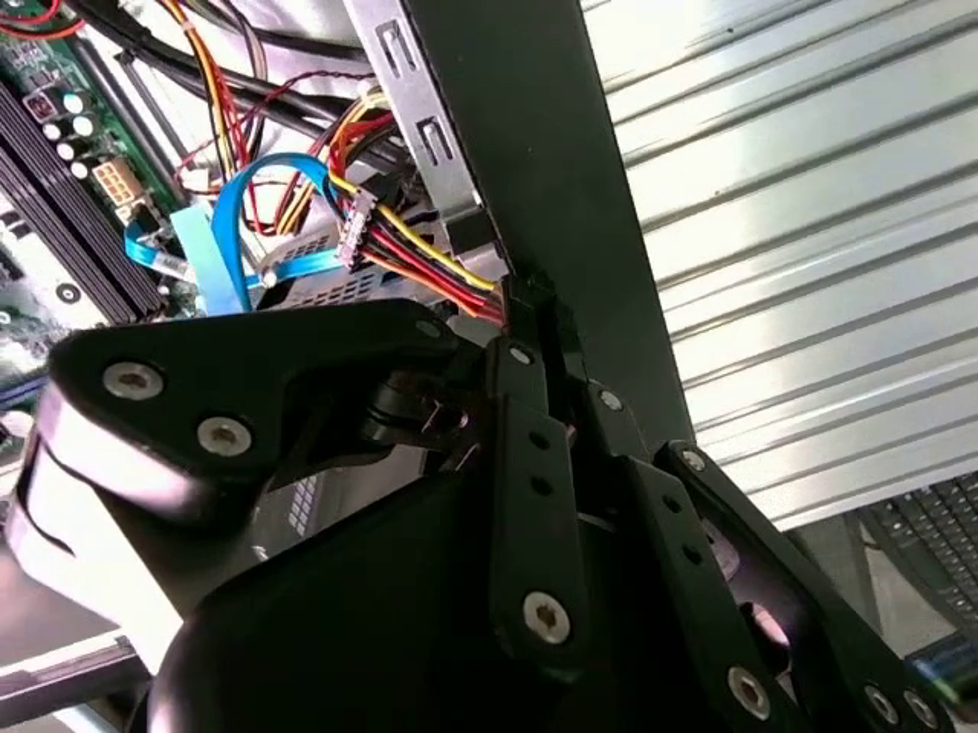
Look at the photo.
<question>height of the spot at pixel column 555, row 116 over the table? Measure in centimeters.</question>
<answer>Its height is 17.9 centimetres.</answer>
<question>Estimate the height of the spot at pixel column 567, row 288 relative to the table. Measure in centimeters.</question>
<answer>Its height is 17.8 centimetres.</answer>
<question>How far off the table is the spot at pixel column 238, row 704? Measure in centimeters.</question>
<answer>It's 30.1 centimetres up.</answer>
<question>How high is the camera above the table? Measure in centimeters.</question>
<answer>It's 33.1 centimetres up.</answer>
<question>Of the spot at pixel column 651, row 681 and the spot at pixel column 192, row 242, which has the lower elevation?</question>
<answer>It's the spot at pixel column 192, row 242.</answer>
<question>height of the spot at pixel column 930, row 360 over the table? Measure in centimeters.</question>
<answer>It's 0.0 centimetres up.</answer>
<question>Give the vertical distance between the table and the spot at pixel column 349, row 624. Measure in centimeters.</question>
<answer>It's 29.1 centimetres up.</answer>
